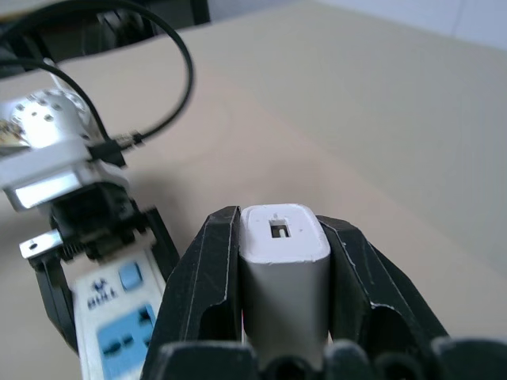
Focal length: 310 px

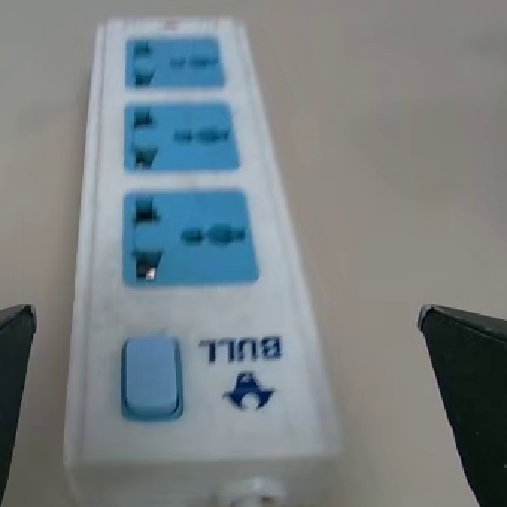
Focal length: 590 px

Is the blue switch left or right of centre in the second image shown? Left.
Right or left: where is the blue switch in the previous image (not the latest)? Left.
